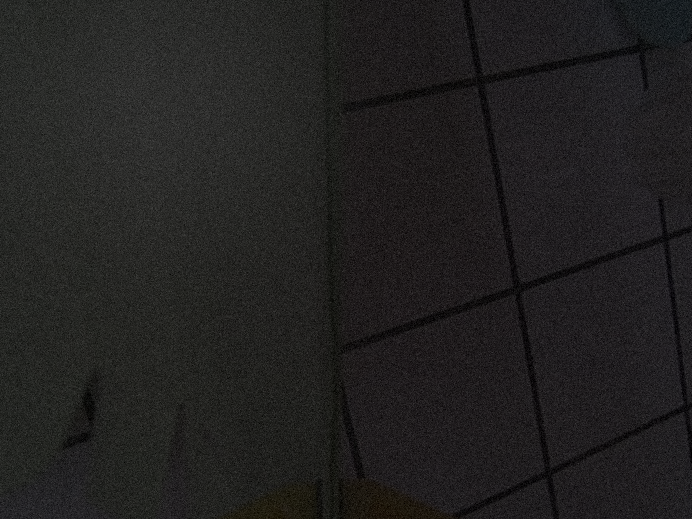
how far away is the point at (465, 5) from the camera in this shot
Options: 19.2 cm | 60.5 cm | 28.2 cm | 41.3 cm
28.2 cm
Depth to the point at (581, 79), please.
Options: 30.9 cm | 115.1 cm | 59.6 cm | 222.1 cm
30.9 cm
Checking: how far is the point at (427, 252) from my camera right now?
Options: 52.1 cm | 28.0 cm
28.0 cm
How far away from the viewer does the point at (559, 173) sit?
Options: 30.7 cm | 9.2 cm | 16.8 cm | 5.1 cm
30.7 cm
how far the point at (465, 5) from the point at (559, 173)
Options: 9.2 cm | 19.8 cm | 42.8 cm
9.2 cm
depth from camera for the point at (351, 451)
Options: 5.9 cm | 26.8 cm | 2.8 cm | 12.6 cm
26.8 cm
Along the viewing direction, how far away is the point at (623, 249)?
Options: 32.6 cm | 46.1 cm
32.6 cm
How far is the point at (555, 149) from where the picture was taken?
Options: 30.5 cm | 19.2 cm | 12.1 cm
30.5 cm
